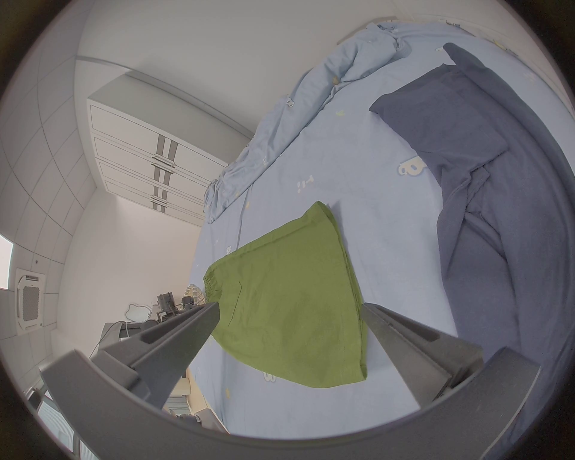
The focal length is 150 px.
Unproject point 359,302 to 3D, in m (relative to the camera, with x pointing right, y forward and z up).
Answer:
(0.091, 0.173, -0.092)

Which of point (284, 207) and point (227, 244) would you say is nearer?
point (284, 207)

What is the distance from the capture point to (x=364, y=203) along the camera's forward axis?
217 mm

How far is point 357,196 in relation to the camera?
0.755ft

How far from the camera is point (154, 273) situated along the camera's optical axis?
2109mm

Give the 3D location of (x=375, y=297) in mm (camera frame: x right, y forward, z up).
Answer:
(107, 161, -81)

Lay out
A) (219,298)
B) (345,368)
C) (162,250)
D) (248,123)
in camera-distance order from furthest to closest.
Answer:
(162,250), (248,123), (219,298), (345,368)

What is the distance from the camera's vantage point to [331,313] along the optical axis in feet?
0.625

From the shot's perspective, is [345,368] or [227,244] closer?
[345,368]

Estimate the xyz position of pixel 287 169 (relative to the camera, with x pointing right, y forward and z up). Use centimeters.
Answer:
(0.1, 44.0, 17.9)

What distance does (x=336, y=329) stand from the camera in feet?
0.576

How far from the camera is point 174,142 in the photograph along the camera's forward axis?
97.3 centimetres

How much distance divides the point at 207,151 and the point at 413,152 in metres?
1.355

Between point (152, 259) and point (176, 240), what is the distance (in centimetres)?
53.5

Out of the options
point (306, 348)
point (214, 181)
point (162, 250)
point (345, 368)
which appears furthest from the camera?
point (162, 250)

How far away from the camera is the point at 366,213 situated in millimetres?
211

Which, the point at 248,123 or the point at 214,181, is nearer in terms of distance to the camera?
the point at 214,181

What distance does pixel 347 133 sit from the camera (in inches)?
11.53

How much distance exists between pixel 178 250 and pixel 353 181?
296.2cm

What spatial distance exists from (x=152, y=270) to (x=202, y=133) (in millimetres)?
2399

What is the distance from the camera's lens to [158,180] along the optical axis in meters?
1.342

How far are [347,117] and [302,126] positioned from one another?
0.621ft

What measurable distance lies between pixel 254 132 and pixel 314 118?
126.4 centimetres
